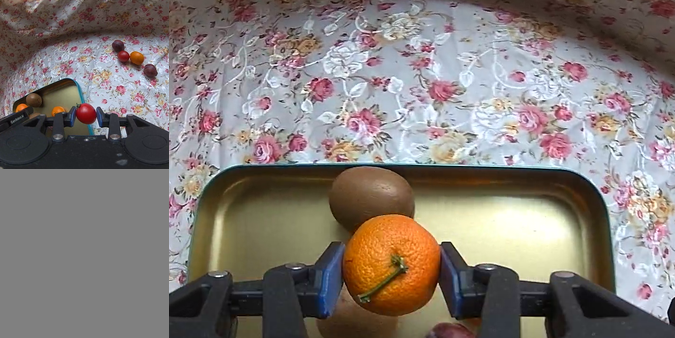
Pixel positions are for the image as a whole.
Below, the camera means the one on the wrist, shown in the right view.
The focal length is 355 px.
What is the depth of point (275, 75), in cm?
32.6
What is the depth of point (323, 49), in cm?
33.7
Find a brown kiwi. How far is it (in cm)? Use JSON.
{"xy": [371, 198], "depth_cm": 22.6}
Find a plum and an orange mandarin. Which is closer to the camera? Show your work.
Plum: pixel (449, 337), depth: about 20.7 cm
Orange mandarin: pixel (387, 257), depth: about 12.8 cm
Comparison: 12.8 < 20.7
Closer: orange mandarin
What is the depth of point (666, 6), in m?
0.252
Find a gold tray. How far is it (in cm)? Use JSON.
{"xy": [509, 230], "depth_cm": 25.7}
